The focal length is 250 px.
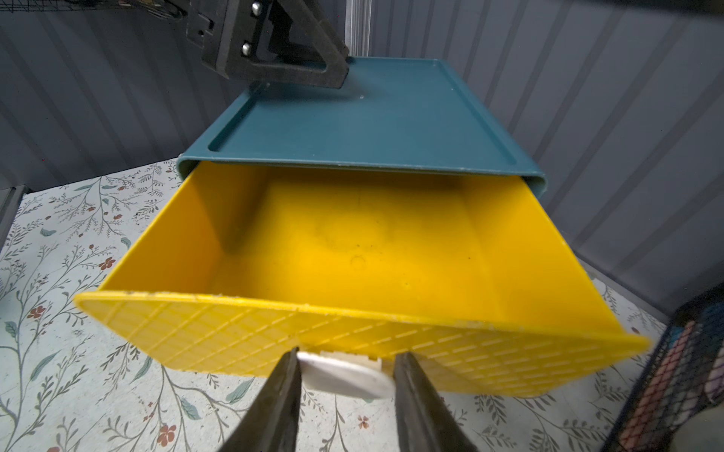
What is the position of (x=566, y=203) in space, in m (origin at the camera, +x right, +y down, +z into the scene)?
(0.333, -0.026, 0.391)

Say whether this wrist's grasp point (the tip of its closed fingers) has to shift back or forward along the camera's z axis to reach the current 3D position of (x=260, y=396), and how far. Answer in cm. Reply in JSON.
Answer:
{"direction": "back", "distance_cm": 3.1}

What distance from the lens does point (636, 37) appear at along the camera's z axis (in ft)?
0.930

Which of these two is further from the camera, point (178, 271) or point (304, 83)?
point (304, 83)

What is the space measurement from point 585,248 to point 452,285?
37.3cm

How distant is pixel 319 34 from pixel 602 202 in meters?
0.428

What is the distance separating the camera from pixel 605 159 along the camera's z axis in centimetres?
33.7

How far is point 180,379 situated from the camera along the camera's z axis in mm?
257

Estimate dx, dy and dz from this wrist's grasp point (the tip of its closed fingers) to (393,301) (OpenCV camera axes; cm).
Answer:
(2.4, -0.6, 5.5)

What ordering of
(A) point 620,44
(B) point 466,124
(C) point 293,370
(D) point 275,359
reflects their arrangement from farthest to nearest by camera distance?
(A) point 620,44 > (B) point 466,124 > (D) point 275,359 > (C) point 293,370

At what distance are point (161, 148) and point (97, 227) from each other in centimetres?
22.2

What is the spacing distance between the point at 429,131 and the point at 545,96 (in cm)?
34.8

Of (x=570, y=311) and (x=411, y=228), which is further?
(x=411, y=228)

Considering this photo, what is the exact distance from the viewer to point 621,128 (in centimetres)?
31.5

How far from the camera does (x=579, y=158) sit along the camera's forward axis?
0.361 m

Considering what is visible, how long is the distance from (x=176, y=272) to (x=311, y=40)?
0.143m

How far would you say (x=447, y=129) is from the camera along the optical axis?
0.513 feet

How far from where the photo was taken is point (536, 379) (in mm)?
95

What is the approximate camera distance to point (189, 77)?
1.670 feet

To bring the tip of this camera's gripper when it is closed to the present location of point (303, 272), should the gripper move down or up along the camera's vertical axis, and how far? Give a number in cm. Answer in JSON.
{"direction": "up", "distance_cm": 2.0}

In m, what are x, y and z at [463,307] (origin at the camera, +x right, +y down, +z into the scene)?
(0.066, 0.047, 0.149)

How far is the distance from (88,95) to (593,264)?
2.868 feet

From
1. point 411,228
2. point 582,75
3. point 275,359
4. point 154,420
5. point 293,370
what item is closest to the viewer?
point 293,370

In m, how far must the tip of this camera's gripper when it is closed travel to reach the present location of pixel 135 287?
0.092

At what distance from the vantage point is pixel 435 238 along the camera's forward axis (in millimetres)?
182

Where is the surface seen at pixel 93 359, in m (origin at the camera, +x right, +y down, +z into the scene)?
(-0.273, 0.137, 0.268)

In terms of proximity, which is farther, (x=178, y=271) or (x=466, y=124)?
(x=466, y=124)
